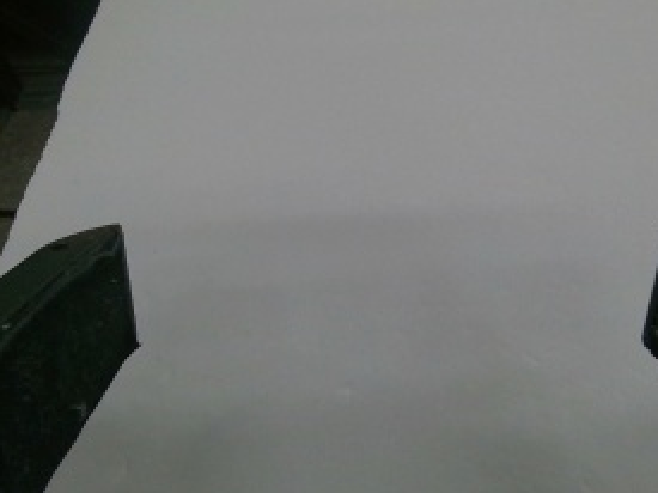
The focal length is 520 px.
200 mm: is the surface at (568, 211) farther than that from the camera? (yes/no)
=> no
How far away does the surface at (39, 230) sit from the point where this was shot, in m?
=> Around 0.170 m.
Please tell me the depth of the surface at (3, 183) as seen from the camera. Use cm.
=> 138.6 cm or so.
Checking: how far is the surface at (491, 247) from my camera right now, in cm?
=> It's roughly 15.9 cm from the lens.
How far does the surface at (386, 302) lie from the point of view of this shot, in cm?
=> About 14.9 cm.
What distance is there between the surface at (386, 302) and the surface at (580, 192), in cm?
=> I'd say 7.8 cm.
